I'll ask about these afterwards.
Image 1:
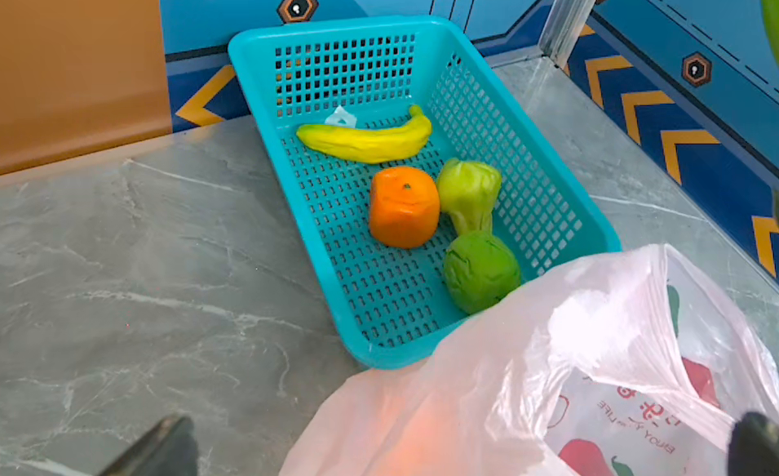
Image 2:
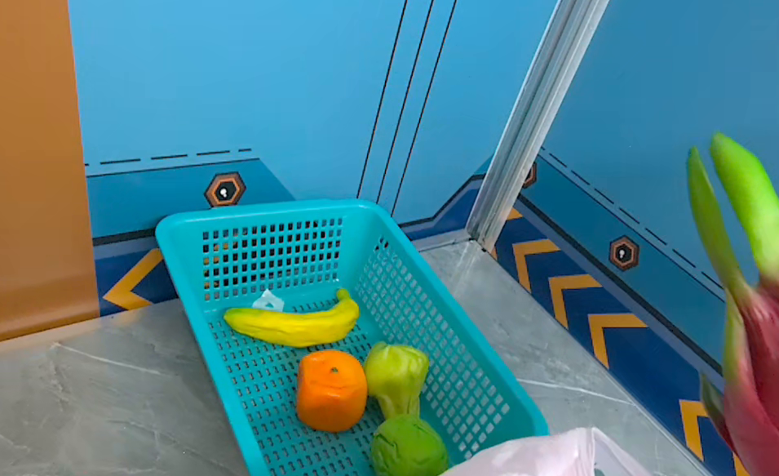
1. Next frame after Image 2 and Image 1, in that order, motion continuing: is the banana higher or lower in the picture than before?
higher
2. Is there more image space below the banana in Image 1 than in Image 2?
yes
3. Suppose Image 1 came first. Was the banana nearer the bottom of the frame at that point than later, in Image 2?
no
